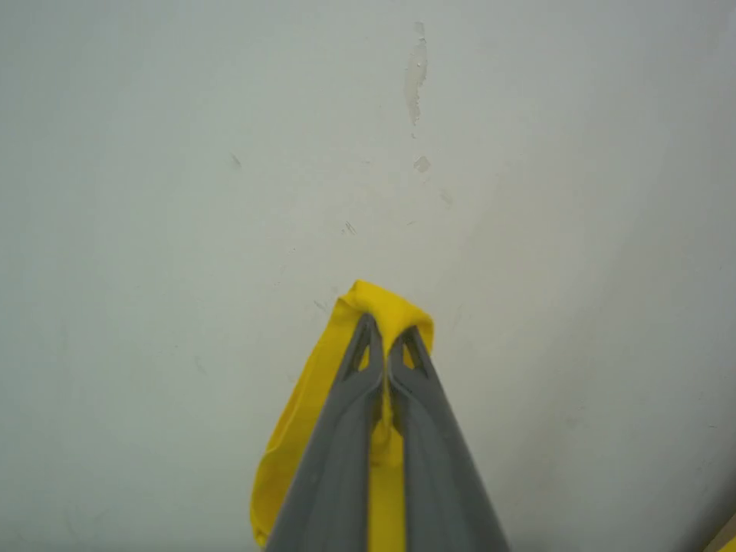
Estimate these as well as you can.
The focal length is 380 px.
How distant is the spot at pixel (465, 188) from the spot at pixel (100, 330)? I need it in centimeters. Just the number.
40
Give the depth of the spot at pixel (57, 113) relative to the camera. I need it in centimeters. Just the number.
33
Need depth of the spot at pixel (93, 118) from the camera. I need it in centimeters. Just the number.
33
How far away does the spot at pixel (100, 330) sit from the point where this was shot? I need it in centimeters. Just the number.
40
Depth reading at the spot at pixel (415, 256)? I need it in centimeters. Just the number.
42
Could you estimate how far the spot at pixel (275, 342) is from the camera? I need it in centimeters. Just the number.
43
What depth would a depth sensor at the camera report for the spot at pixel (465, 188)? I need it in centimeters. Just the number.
40
